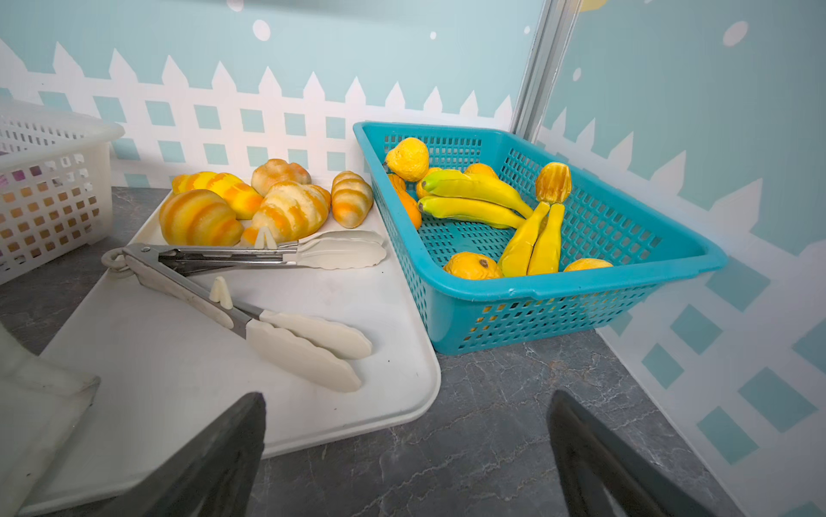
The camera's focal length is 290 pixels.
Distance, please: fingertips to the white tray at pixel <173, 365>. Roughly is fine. 8 inches
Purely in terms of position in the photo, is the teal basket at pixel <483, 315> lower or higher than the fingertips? higher
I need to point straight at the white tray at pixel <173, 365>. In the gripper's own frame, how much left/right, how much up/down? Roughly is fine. left: 7 inches, down: 3 inches
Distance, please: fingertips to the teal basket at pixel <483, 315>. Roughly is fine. 5 inches
